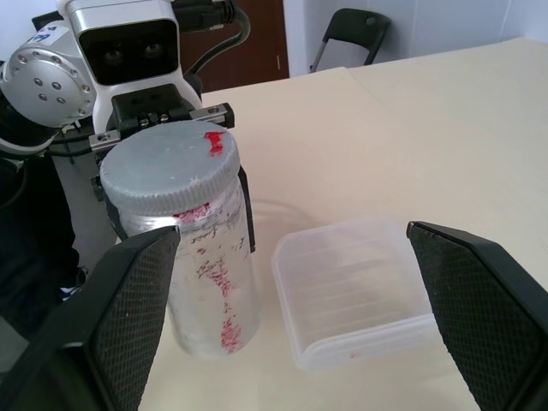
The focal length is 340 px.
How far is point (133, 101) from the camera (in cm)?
17.1
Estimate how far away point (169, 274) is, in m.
0.09
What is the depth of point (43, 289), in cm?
92.1
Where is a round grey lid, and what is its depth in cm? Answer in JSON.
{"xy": [172, 167], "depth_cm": 11.8}
